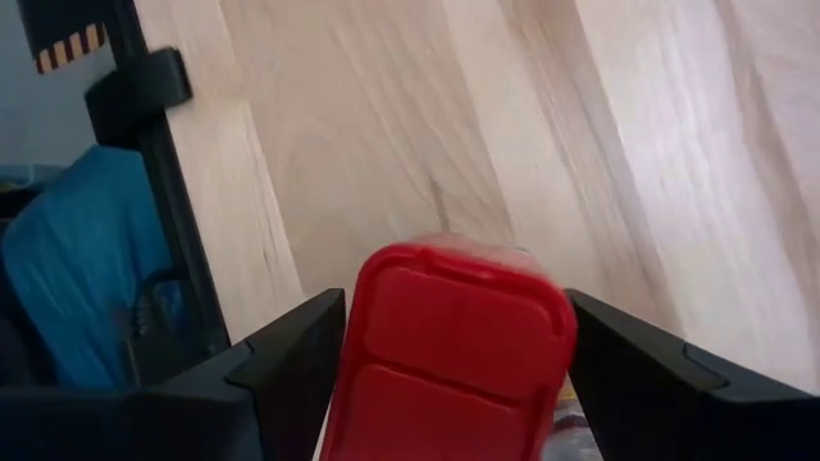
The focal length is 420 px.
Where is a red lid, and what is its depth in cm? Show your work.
Location: (447, 352)
Endpoints: (344, 344), (558, 389)
Size in the image = sqrt((558 - 344)^2 + (389 - 344)^2) = 219 px
Actual size ≈ 4.7 cm
Distance from the camera = focal length * actual size / size in the image = 420 * 4.7 / 219 = 9.0 cm
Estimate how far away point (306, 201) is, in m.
0.183
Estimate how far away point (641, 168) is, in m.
0.150
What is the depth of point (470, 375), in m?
0.087
